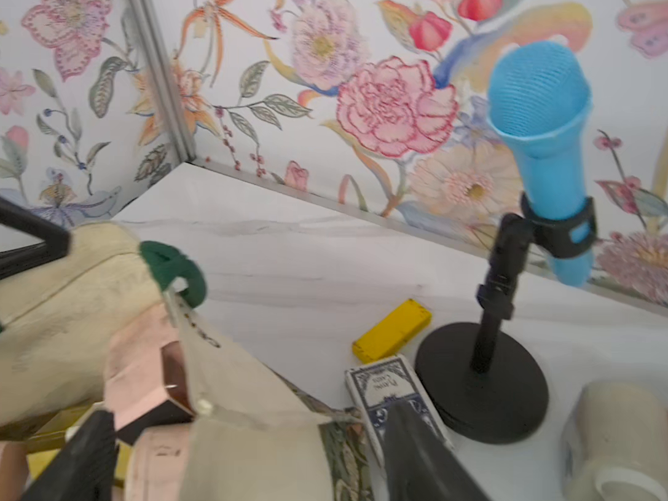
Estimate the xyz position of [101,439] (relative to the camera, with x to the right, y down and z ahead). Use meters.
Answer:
(-0.048, 0.037, 0.081)

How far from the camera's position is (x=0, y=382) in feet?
0.908

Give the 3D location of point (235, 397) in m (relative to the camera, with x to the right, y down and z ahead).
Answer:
(-0.051, 0.068, 0.209)

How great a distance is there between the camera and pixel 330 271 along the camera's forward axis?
0.561 m

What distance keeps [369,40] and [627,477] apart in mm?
428

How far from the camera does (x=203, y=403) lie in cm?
18.1

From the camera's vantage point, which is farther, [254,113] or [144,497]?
[254,113]

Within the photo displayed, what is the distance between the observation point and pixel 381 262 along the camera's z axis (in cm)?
56.9

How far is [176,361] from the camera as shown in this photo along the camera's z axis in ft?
0.885

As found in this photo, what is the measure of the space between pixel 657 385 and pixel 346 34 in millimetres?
446

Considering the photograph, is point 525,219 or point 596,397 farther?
point 596,397

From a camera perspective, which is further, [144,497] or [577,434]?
[577,434]

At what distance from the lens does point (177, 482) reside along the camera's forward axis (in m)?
0.229

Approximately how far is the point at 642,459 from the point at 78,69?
29.87 inches

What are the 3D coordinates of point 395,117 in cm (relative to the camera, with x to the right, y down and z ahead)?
(7.3, -16.0, 53.9)

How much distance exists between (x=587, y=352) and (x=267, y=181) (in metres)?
0.496

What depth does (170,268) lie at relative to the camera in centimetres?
23.9

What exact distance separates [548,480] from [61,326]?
401mm

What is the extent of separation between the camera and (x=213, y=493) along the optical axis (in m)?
0.188

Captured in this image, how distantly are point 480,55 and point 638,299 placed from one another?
0.301 meters

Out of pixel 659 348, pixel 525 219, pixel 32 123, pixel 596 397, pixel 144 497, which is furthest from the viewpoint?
pixel 32 123

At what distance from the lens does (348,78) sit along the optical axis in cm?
53.8

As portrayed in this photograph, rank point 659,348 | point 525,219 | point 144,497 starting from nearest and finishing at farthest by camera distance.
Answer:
1. point 144,497
2. point 525,219
3. point 659,348
